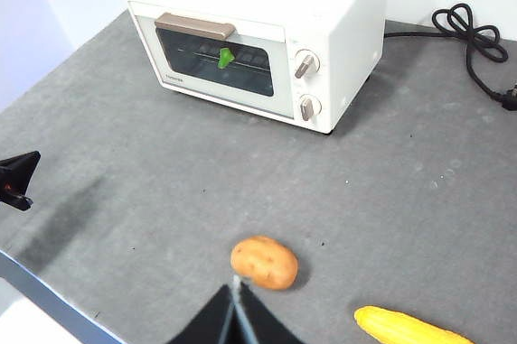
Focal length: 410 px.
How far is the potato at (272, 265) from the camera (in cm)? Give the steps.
Physical span ≈ 8.6 cm
Edges: (236, 245), (294, 278)
Span in pixels = sqrt((294 - 236)^2 + (278 - 245)^2) = 67 px
Distance from the camera = focal length * physical span / span in pixels = 410 * 8.6 / 67 = 52.6 cm
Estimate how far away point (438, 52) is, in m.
0.736
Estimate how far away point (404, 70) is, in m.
0.727
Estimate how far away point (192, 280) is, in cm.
57.0
